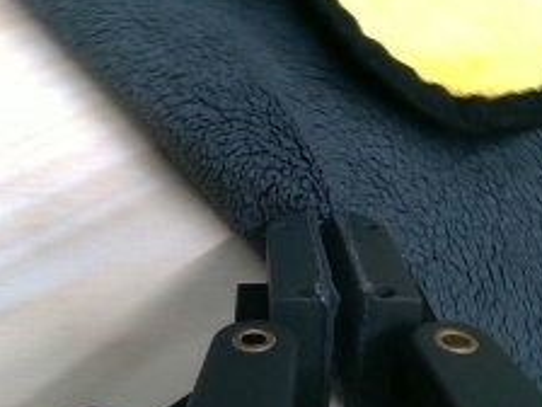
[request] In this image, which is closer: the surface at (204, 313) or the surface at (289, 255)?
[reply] the surface at (289, 255)
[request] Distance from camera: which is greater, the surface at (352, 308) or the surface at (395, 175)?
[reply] the surface at (395, 175)
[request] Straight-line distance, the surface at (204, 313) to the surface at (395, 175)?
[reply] 2.0 inches
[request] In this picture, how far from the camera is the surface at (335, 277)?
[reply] 3.5 inches
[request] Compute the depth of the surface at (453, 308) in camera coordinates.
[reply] 4.0 inches
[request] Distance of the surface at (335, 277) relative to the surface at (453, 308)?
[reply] 1.1 inches
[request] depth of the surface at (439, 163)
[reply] 4.8 inches
